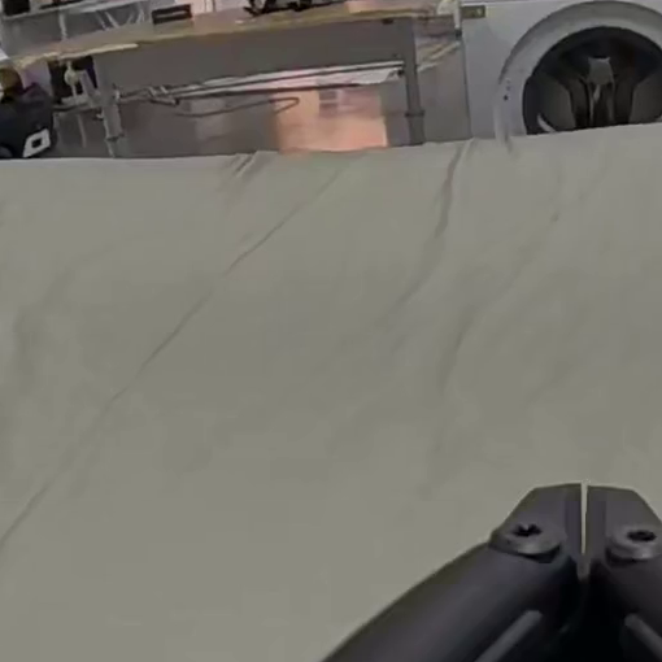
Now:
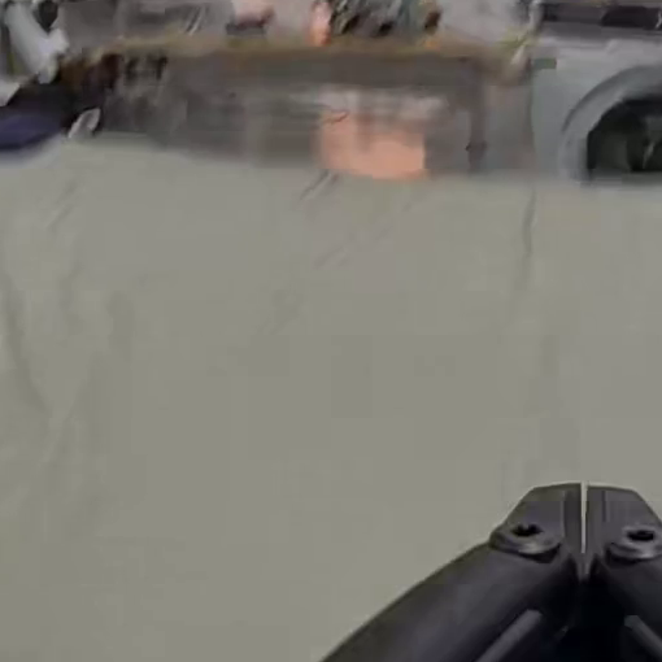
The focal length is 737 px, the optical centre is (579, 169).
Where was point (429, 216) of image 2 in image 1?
[347, 196]
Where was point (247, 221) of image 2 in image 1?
[162, 224]
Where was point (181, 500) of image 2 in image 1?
[74, 542]
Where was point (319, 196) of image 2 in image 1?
[236, 189]
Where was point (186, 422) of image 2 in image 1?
[82, 456]
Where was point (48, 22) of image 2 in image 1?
out of view
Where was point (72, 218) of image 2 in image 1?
out of view
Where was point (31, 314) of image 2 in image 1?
out of view
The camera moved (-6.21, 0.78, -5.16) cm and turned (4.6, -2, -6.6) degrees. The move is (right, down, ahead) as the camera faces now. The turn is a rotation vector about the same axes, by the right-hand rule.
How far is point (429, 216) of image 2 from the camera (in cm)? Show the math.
Match in image 1: (347, 196)
Lens distortion: too large to triangulate
Depth by eye ≈ 86.2 cm
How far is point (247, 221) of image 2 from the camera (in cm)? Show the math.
Match in image 1: (162, 224)
Lens distortion: too large to triangulate
Depth by eye ≈ 80.7 cm
